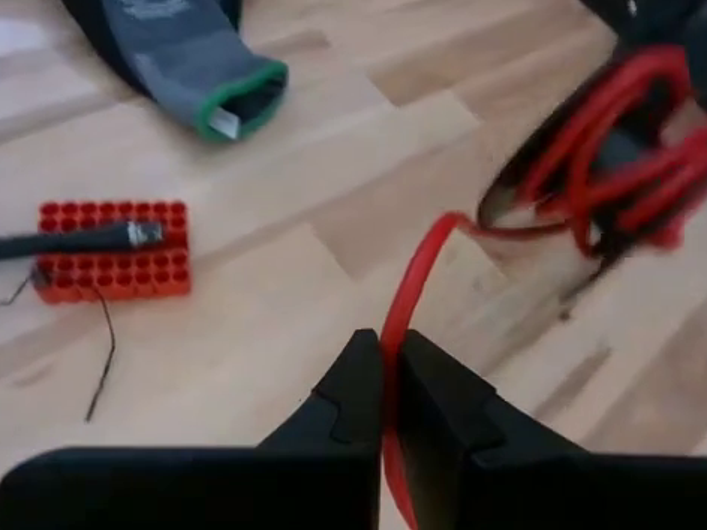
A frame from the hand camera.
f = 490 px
how far away is the glove at (198,62) from the camera in this shot
Answer:
27.7 centimeters
Point (514,327) — depth?
Answer:
27.3 centimeters
Quick one: depth of point (294,256)?
Answer:
25.4 centimeters
Estimate the distance from the camera to point (430,222).
Answer:
29.2 centimeters
Estimate depth: point (273,418).
Answer:
21.3 centimeters
